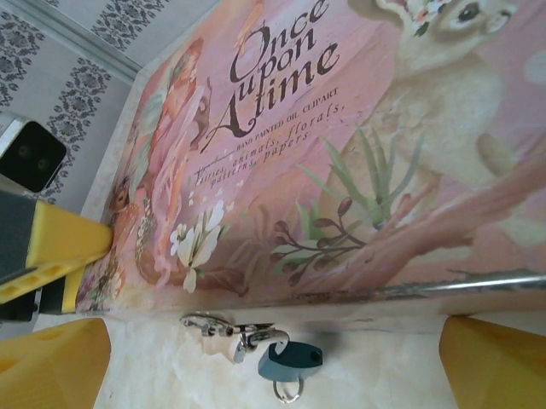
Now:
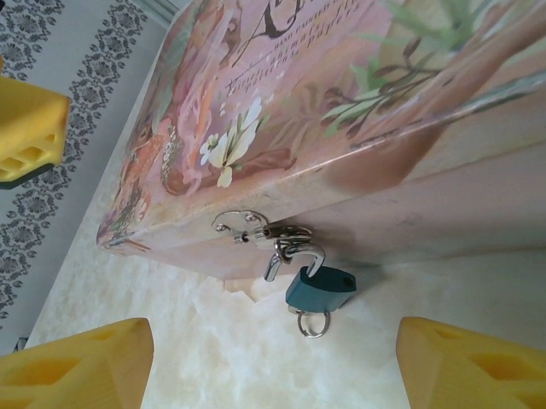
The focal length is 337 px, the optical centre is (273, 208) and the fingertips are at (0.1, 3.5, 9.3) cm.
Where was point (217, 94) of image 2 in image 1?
[187, 178]
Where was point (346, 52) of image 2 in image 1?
[294, 185]
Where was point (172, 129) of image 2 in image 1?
[147, 202]
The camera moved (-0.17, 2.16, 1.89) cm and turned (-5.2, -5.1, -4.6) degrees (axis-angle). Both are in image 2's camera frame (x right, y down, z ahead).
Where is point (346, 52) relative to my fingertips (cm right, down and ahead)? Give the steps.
Match in image 1: (294, 185)
Lens distortion: small
With the camera's turn undone = (294, 185) rotated by (5.2, 5.1, 4.6) degrees = (328, 157)
Disparity in y = 157 − 52 = 105 px
Pixels from centre = 157 − 208 = -51 px
Depth = (focal length × move down − pixels from centre × move ahead) ÷ disparity = (337 × 2.16 − (-51) × 1.89) ÷ 105 = (727.92 − (-96.39)) ÷ 105 = 824.31 ÷ 105 = 7.9 cm
Right of the camera = (x − centre x) × depth ÷ focal length = (346 − 273) × 7.9 ÷ 337 = 1.7 cm
Down from the camera = (y − centre y) × depth ÷ focal length = (52 − 208) × 7.9 ÷ 337 = -3.7 cm
From the fingertips = (right, down, depth) − fingertips = (1.7, -3.7, 7.9) − (0.1, 3.5, 9.3) = (1.6, -7.2, -1.4) cm
Between the fingers? no
